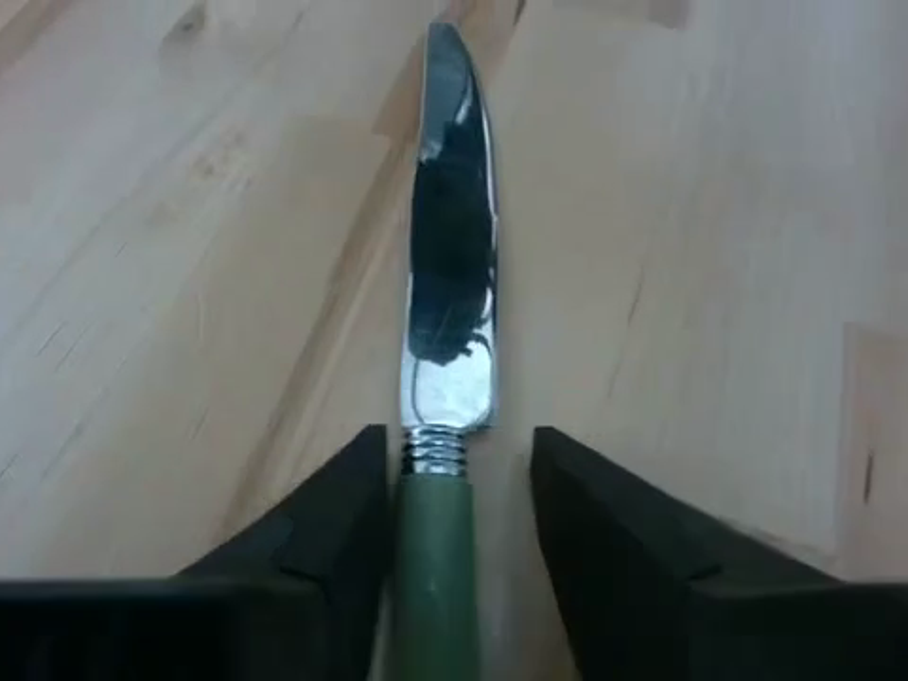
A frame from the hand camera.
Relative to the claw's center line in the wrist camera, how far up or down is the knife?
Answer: up 2.1 cm
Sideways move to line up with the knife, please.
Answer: left 0.3 cm
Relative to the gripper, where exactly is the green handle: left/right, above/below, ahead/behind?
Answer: left 0.4 cm, down 0.5 cm, back 3.2 cm
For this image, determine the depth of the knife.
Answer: approximately 9.4 cm
